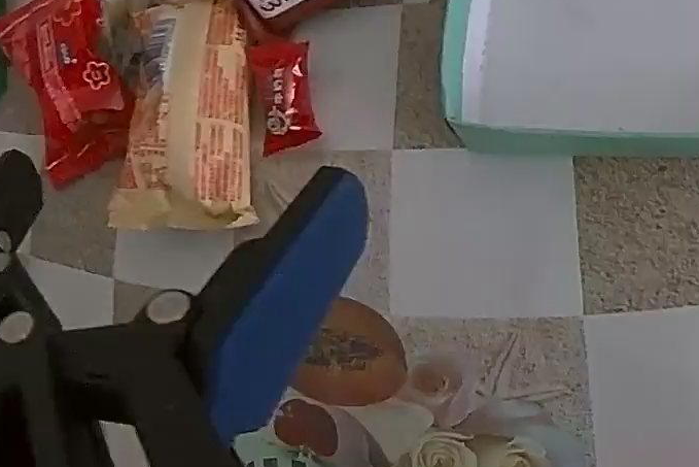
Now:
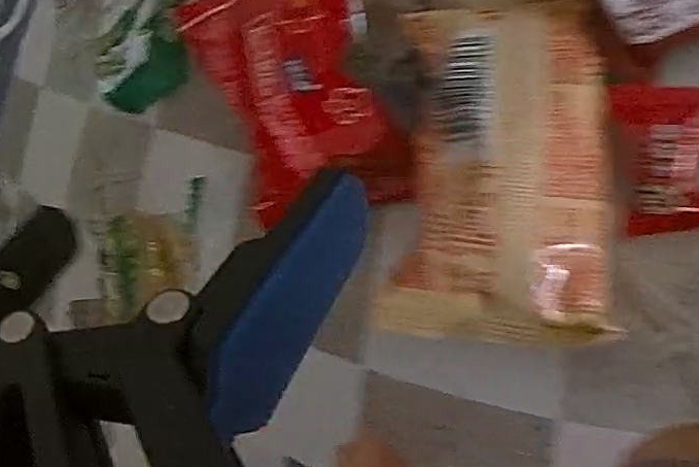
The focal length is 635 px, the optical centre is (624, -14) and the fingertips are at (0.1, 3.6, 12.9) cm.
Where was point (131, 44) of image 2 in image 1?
out of view
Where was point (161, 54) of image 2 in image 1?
out of view
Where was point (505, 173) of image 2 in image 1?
[175, 100]
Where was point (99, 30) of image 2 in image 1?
out of view
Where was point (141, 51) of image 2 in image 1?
out of view
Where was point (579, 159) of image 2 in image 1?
[224, 93]
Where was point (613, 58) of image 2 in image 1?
[253, 28]
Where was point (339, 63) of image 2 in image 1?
[92, 47]
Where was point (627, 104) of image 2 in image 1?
[260, 58]
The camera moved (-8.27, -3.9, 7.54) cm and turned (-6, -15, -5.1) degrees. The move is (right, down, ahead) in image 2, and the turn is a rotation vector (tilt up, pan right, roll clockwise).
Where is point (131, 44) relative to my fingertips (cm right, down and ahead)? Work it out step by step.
Match in image 1: out of view, so can't triangulate
Estimated depth ≈ 20.8 cm
Right of the camera ≈ -20.9 cm
Down from the camera ≈ 2.5 cm
From the fingertips = (right, down, depth) − fingertips = (-20.9, 2.5, 20.8) − (0.1, 3.6, 12.9) = (-21.0, -1.1, 7.9) cm
If I closed now, would that point be between the fingertips? no
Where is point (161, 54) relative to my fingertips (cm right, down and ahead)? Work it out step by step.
Match in image 1: out of view, so can't triangulate
Estimated depth ≈ 21.6 cm
Right of the camera ≈ -19.7 cm
Down from the camera ≈ 2.9 cm
From the fingertips = (right, down, depth) − fingertips = (-19.7, 2.9, 21.6) − (0.1, 3.6, 12.9) = (-19.8, -0.7, 8.7) cm
If I closed now, would that point be between the fingertips? no
